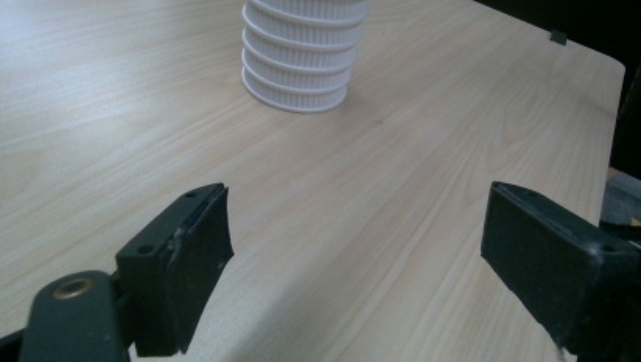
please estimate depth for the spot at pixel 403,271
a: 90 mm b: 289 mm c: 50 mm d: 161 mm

d

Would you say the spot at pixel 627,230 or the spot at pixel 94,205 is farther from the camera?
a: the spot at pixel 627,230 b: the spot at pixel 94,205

a

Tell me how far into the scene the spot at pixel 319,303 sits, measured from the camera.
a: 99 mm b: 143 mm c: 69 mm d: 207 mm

b

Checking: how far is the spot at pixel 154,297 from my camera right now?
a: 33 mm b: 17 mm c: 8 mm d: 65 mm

d

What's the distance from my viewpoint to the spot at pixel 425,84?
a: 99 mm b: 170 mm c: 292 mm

c

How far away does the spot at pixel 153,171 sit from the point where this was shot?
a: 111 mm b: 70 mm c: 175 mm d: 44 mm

c

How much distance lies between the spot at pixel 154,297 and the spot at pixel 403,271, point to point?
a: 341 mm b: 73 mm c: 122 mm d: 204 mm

c

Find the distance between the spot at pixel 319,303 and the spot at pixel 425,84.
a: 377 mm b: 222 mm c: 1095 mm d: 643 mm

b

